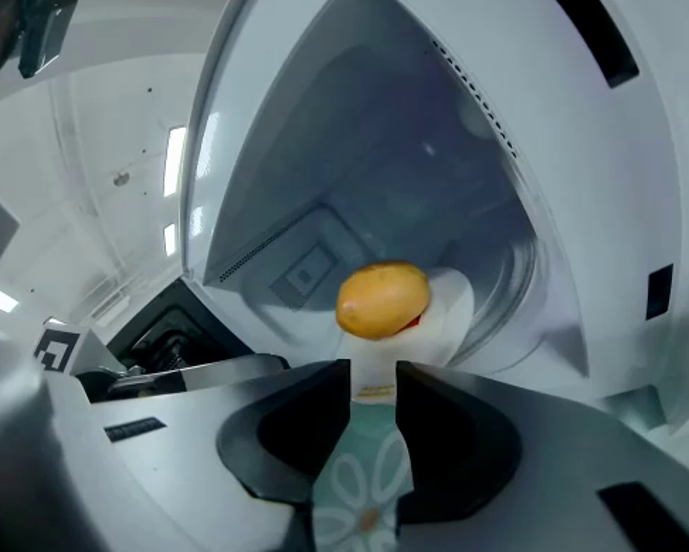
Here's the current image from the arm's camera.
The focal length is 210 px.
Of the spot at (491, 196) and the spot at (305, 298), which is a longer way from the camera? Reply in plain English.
Depth comparison of the spot at (491, 196) and the spot at (305, 298): the farther is the spot at (305, 298).

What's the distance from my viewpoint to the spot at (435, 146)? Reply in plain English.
The distance between the lens and the spot at (435, 146) is 23.8 cm.

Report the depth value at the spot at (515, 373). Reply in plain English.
The distance between the camera and the spot at (515, 373) comes out to 9.6 cm.

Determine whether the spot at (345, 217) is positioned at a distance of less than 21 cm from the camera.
nope

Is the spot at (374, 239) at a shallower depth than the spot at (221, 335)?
nope

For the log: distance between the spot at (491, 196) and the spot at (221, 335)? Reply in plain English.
A string stretched from the spot at (491, 196) to the spot at (221, 335) would measure 38.9 cm.

